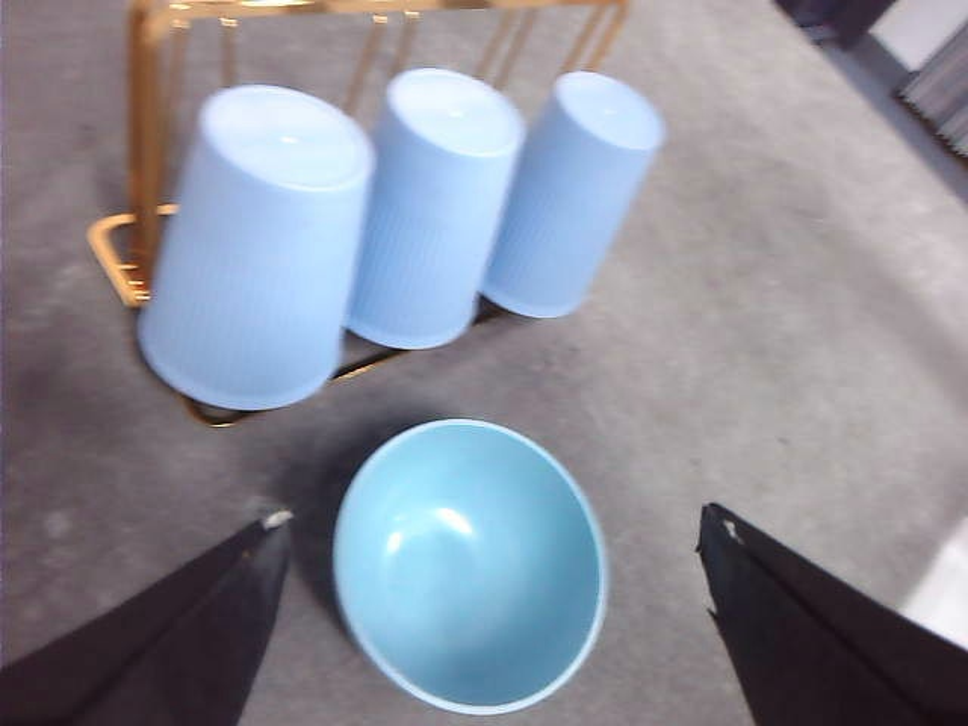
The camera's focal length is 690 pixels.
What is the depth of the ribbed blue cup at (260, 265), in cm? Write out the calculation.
Real size ~ 12.8 cm
Opposite edges: (220, 405), (309, 96)
Size in the image = sqrt((309 - 220)**2 + (405 - 96)**2) = 322 px
Depth = focal length * real size / size in the image = 690 * 12.8 / 322 = 27.4 cm
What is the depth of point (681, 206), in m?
0.582
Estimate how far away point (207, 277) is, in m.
0.249
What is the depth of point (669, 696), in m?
0.351
